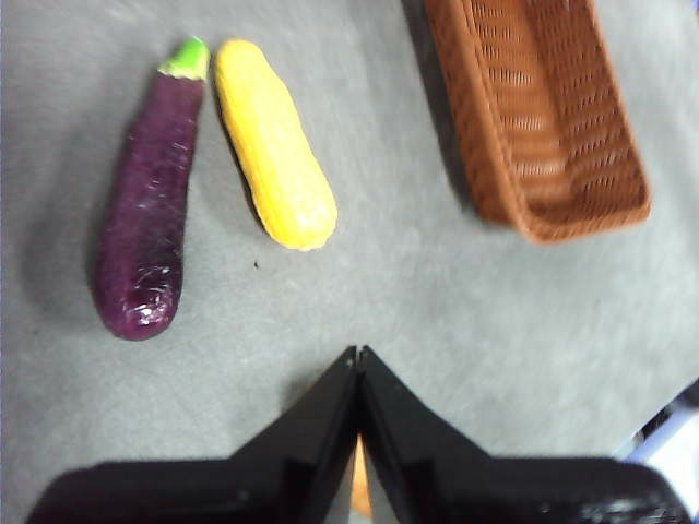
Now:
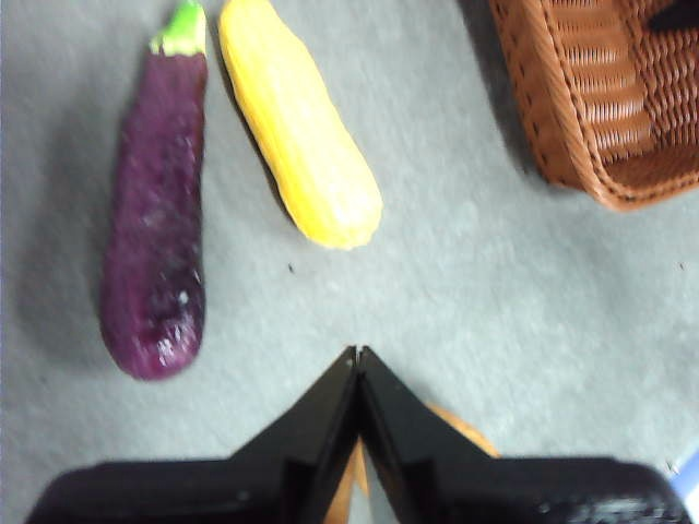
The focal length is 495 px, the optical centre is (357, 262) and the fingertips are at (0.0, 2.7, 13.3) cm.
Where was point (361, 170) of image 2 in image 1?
[323, 188]
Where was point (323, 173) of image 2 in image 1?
[291, 184]
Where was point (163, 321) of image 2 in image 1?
[146, 288]
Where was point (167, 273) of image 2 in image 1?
[155, 248]
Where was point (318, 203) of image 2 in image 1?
[284, 209]
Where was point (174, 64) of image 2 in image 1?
[178, 85]
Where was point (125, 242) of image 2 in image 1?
[121, 220]
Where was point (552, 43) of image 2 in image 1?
[488, 105]
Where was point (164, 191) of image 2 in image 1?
[159, 184]
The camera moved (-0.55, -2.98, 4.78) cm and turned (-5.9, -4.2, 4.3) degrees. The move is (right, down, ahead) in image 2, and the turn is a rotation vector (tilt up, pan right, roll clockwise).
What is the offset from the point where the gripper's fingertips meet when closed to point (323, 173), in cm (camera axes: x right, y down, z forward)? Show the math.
Match in image 1: (291, 184)
Lens distortion: small
Corrected for the turn = (291, 184) rotated by (5.9, 4.2, -4.3) degrees = (319, 135)
Shift in y = 135 - 173 = -38 px
Pixels from centre = 135 - 262 = -127 px
Depth = (focal length × move down - pixels from centre × move ahead) / shift = (495 × (-2.98) - (-127) × 4.78) / (-38) = (-1475.1 - (-607.06)) / (-38) = -868.04 / (-38) = 22.8 cm
Right of the camera = (x - centre x) × depth / focal length = (323 - 357) × 22.8 / 495 = -1.6 cm
Down from the camera = (y - centre y) × depth / focal length = (173 - 262) × 22.8 / 495 = -4.1 cm
From the fingertips = (right, down, depth) - fingertips = (-1.6, -4.1, 22.8) - (0.0, 2.7, 13.3) = (-1.6, -6.8, 9.5) cm
Between the fingers? no
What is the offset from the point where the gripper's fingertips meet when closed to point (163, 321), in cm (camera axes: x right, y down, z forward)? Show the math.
Match in image 1: (146, 288)
Lens distortion: small
Corrected for the turn = (146, 288) rotated by (5.9, 4.2, -4.3) degrees = (189, 251)
Shift in y = 251 - 321 = -70 px
Pixels from centre = 251 - 262 = -11 px
Depth = (focal length × move down - pixels from centre × move ahead) / shift = (495 × (-2.98) - (-11) × 4.78) / (-70) = (-1475.1 - (-52.58)) / (-70) = -1422.52 / (-70) = 20.3 cm
Right of the camera = (x - centre x) × depth / focal length = (163 - 357) × 20.3 / 495 = -8.0 cm
Down from the camera = (y - centre y) × depth / focal length = (321 - 262) × 20.3 / 495 = 2.4 cm
From the fingertips = (right, down, depth) - fingertips = (-8.0, 2.4, 20.3) - (0.0, 2.7, 13.3) = (-8.0, -0.3, 7.0) cm
Between the fingers? no
